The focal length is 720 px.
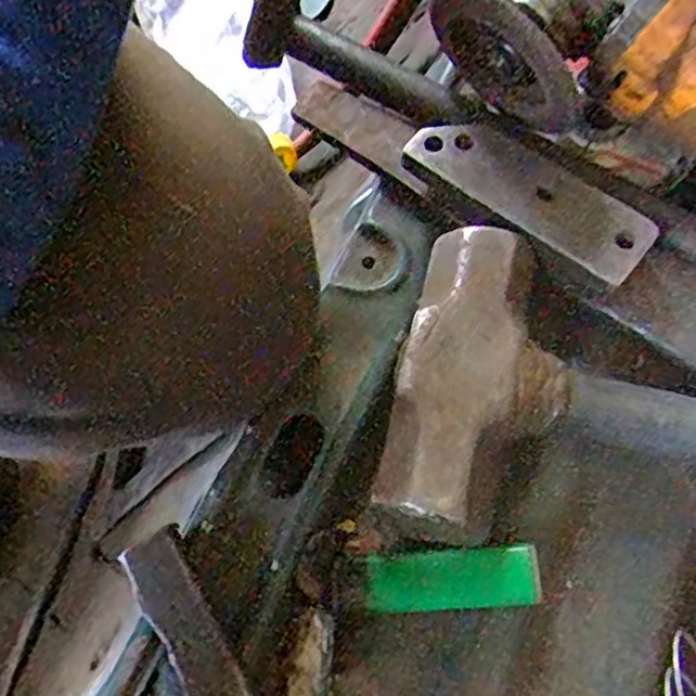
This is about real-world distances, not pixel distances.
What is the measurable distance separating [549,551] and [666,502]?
52mm

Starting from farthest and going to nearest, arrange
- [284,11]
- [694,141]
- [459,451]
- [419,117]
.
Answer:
[284,11] → [419,117] → [694,141] → [459,451]

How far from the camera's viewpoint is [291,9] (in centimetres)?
39.6

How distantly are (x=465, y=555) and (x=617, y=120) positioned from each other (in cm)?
21.4

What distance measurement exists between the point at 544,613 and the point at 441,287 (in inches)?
5.25

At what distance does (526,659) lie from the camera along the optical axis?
27.3 cm

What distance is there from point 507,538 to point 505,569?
0.01 meters

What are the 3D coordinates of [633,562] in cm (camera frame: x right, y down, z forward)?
(11.4, 8.5, 28.7)

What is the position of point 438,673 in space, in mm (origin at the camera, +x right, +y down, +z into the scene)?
(35, 124, 275)

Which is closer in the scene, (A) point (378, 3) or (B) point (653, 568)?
(B) point (653, 568)

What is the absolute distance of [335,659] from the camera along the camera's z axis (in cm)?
28.1

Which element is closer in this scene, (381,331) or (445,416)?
(445,416)

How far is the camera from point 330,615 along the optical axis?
0.934 feet

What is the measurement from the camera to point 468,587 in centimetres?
27.9

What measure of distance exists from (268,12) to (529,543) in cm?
30.6

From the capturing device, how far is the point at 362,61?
1.214ft

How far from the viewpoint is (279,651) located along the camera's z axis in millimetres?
281

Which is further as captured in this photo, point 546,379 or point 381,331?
point 381,331

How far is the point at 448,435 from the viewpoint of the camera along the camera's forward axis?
0.27 meters

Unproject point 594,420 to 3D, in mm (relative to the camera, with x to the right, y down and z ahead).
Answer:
(98, 29, 287)

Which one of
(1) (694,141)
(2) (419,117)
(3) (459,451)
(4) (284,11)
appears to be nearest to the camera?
(3) (459,451)

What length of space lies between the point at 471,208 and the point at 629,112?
88mm

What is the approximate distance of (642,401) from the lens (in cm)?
28.6
